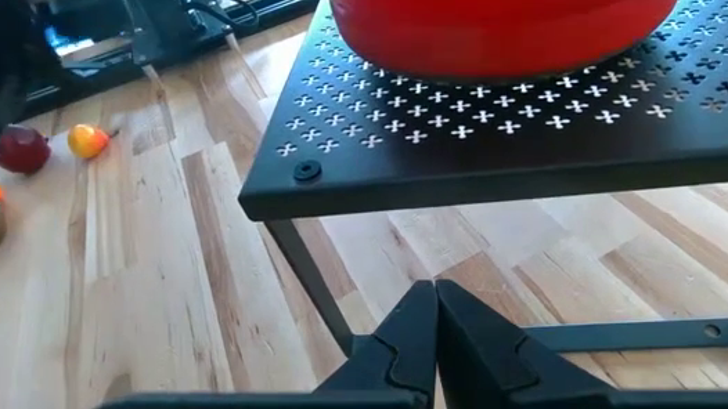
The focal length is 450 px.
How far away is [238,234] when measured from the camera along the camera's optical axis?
0.345m

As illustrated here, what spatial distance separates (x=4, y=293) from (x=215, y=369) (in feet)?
0.681

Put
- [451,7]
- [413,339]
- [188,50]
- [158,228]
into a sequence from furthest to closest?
[188,50], [158,228], [451,7], [413,339]

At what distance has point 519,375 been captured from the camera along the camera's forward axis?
0.059 meters

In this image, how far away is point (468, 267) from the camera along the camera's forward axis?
27.5 cm

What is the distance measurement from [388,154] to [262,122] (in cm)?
32.1

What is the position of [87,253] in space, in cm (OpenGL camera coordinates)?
(-21.7, -3.9, -36.8)

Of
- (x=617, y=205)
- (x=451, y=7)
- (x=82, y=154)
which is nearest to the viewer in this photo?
(x=451, y=7)

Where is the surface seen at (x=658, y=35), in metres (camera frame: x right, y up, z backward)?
(0.115, 0.067, -0.168)

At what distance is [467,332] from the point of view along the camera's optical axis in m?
0.074

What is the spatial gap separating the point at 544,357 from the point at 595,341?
0.190 metres

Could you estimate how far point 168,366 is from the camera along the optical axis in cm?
27.6

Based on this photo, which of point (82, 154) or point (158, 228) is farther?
point (82, 154)

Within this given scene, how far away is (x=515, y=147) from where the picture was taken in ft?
0.466

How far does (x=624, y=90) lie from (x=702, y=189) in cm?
18.3

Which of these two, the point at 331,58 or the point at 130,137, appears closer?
the point at 331,58

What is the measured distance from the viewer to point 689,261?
0.791 ft

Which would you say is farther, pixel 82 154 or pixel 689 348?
pixel 82 154

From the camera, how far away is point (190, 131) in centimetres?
46.8

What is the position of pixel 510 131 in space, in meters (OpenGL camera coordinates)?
(0.049, 0.024, -0.148)

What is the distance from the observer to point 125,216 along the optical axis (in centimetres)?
39.2

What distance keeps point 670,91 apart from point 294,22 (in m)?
0.546
